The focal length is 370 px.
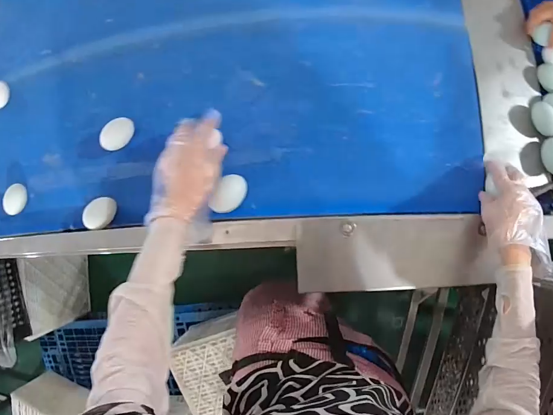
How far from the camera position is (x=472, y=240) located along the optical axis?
481mm

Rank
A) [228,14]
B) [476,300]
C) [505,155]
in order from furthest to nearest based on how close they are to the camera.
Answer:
[476,300], [228,14], [505,155]

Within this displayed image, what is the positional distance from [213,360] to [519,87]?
101.9 centimetres

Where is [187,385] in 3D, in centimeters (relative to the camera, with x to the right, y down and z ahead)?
(-28.2, 53.7, 102.0)

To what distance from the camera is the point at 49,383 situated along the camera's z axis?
1.215 m

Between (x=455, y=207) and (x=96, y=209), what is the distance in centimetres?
54.3

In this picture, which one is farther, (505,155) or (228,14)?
(228,14)

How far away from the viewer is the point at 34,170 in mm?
583

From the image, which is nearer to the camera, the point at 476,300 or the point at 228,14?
the point at 228,14

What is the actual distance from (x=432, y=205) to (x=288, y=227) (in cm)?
21.5

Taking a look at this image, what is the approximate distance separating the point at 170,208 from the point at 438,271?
1.224 ft

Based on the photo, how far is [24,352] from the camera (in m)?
1.442

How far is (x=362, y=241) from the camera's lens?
0.484 metres

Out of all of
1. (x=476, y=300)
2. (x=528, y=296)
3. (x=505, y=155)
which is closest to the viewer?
(x=528, y=296)

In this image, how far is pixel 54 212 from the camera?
0.571m

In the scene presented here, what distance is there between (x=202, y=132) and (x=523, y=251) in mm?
455

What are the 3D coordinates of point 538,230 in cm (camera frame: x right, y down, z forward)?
(34.4, 1.9, 40.0)

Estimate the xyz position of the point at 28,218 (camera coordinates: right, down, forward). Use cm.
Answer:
(-46.1, 0.4, 57.6)

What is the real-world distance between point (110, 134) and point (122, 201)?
108mm

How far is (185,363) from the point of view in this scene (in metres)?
1.018

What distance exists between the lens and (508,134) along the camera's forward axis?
51.5 cm

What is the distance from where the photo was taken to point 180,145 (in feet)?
1.570
